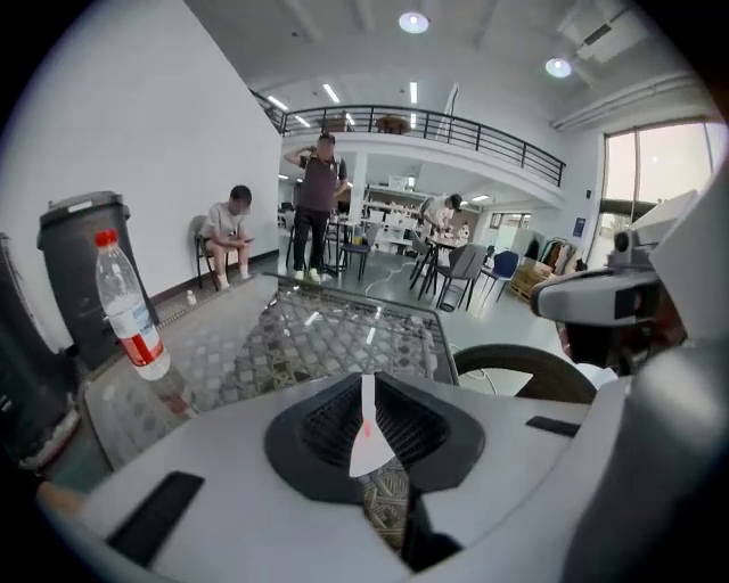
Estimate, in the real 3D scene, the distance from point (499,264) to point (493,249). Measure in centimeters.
approx 361.1 cm
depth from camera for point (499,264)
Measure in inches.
It's roughly 89.3 in from the lens.
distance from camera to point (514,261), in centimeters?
210.3 cm, roughly.
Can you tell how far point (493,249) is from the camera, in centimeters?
Point (493,249) sits about 493.0 cm away.
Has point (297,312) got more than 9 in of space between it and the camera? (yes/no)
yes
